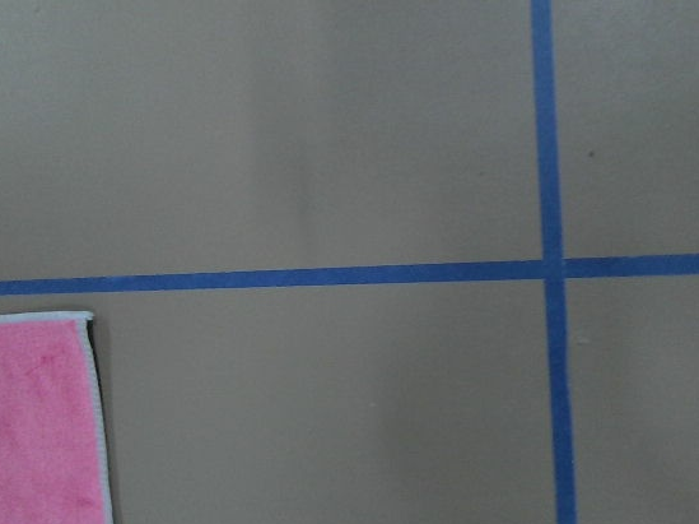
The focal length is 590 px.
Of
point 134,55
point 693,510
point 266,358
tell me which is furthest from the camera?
point 134,55

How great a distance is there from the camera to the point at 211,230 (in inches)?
14.33

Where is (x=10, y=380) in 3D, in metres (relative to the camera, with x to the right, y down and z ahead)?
(-0.231, 0.081, 0.405)

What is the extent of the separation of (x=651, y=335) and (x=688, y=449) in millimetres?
58

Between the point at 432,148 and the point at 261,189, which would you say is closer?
the point at 432,148

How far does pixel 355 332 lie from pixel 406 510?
0.103m

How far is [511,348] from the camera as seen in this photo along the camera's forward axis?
1.021 feet

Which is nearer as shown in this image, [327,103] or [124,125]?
[327,103]

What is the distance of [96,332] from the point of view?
389mm

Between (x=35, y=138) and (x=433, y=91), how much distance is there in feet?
0.886

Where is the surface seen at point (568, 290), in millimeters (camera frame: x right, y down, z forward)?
(113, 14, 303)

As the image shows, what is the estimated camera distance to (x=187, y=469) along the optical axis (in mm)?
370

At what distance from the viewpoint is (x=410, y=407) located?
0.328 metres

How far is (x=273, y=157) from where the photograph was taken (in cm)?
35.2

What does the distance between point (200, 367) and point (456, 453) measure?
16.3 centimetres

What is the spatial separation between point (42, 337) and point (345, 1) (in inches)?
11.39

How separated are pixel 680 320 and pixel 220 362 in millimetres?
256

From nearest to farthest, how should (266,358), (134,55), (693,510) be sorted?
1. (693,510)
2. (266,358)
3. (134,55)

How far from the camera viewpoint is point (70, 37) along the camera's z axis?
1.285 feet

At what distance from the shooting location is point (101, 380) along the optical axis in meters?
0.389

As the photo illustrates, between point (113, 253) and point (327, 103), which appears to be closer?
point (327, 103)

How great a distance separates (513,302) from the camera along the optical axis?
31.1 cm

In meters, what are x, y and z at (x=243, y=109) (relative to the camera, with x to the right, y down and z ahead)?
(-0.064, -0.092, 0.357)
